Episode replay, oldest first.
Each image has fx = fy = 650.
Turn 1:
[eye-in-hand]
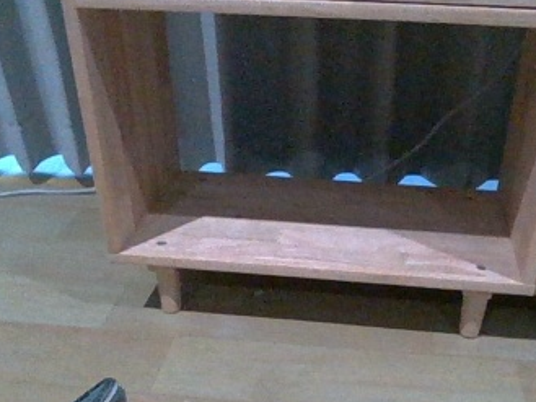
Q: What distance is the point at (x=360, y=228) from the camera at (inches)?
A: 38.9 in
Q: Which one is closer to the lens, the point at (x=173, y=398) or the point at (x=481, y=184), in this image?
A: The point at (x=173, y=398)
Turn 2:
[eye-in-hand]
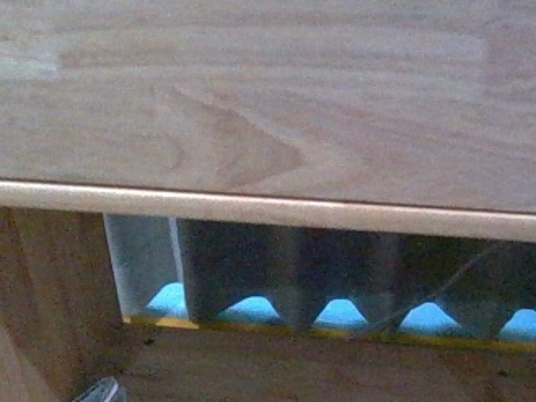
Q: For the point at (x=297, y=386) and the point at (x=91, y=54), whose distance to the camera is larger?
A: The point at (x=297, y=386)
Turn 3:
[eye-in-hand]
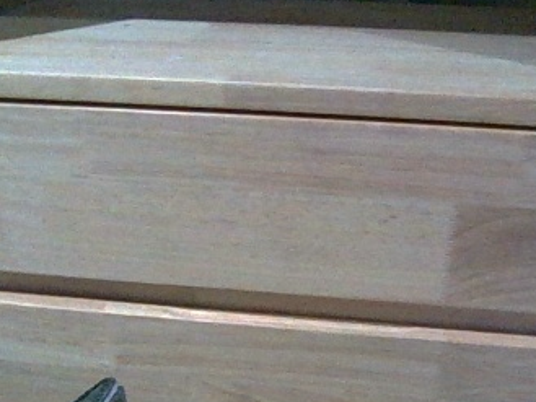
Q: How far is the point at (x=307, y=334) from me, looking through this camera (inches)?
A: 18.2 in
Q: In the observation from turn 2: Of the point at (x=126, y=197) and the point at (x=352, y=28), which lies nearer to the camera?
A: The point at (x=352, y=28)
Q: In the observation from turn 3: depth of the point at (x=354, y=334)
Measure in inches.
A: 17.9 in
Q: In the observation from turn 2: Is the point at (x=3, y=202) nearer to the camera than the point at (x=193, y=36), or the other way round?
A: The point at (x=193, y=36)
